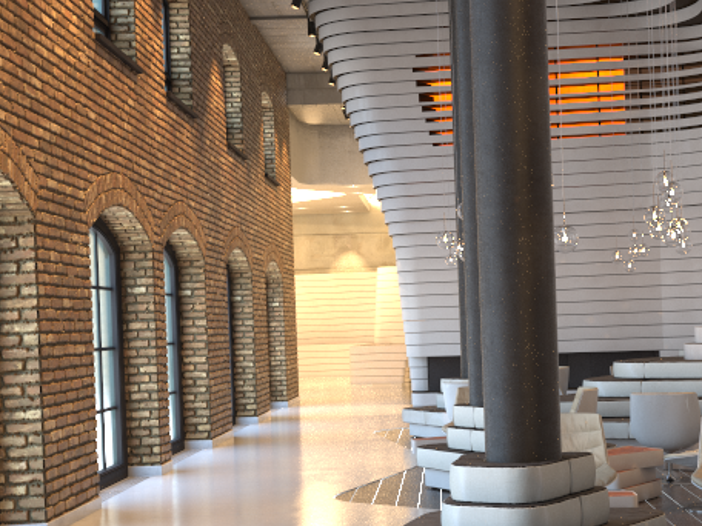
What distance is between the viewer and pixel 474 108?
21.7ft

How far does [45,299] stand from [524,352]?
4514 mm

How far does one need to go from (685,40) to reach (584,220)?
2897 mm

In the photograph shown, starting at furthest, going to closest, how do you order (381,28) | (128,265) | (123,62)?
1. (381,28)
2. (128,265)
3. (123,62)

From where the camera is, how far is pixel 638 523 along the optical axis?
22.0ft

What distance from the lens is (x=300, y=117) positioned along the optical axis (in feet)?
103

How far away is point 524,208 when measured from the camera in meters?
6.45

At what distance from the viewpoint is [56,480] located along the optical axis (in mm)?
9865

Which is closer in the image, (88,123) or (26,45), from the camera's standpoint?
(26,45)

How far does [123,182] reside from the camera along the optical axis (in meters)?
12.4

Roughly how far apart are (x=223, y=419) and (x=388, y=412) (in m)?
4.61

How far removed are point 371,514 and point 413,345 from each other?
1000 cm

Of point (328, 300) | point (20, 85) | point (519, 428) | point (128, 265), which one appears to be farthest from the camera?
point (328, 300)

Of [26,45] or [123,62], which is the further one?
[123,62]

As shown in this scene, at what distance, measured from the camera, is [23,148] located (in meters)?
9.51

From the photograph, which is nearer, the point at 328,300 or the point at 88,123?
the point at 88,123

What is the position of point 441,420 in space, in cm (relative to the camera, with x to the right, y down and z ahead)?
(105, 184, 1571)

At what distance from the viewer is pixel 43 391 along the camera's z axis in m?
9.67

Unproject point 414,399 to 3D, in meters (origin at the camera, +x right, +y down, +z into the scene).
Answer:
(0.94, 2.00, 19.89)

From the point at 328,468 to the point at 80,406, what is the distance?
339cm

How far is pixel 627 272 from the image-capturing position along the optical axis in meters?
18.7

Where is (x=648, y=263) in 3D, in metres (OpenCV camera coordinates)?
(4.14, 0.01, 18.61)

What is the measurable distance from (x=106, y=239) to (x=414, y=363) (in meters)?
8.22
